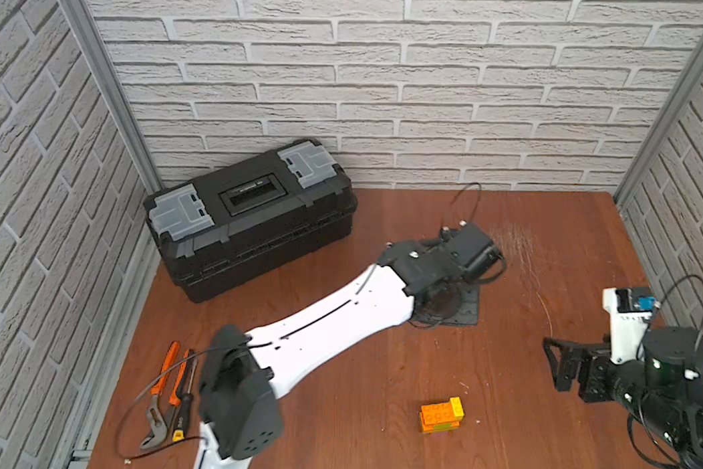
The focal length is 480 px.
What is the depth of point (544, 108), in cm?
107.8
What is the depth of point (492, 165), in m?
1.208
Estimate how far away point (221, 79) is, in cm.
101.8
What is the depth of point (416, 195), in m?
1.239
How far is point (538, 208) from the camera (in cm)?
122.2
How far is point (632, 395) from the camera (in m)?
0.544
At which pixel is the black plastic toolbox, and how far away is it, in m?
(291, 205), 0.980 m
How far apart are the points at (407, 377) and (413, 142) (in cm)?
54.2
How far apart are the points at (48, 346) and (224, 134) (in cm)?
56.7
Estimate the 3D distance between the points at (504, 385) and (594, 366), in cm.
36.7
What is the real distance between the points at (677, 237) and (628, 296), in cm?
61.1
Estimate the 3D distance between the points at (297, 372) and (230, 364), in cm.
8.4
